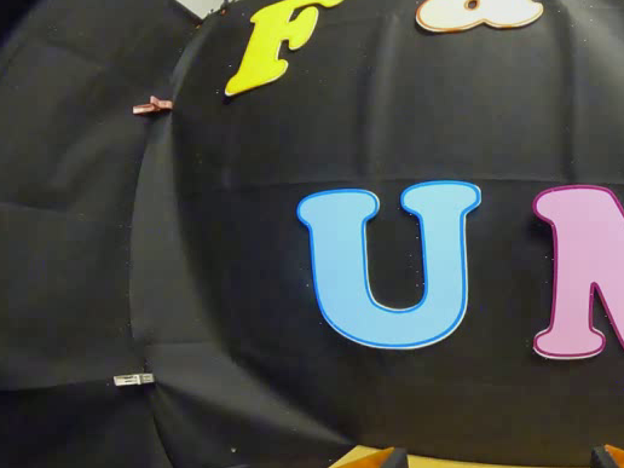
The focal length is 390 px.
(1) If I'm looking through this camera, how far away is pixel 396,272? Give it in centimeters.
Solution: 62.4cm
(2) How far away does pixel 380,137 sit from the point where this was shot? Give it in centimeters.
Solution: 65.6cm
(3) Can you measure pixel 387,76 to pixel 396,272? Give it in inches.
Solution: 16.1in
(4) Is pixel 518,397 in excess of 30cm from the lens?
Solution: yes
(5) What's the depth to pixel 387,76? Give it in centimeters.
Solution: 67.0cm
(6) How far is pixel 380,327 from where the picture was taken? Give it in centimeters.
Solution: 64.8cm
